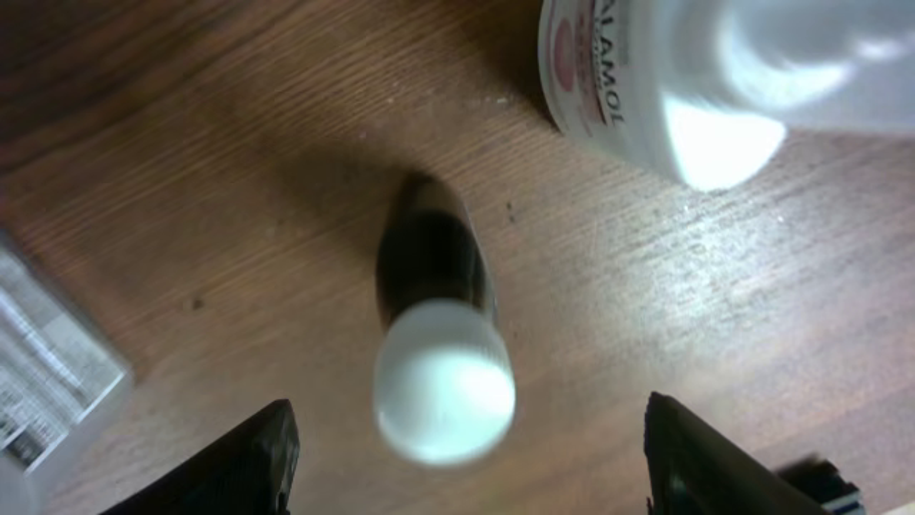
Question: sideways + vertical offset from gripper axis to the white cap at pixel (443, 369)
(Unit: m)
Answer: About 0.002 metres left and 0.011 metres up.

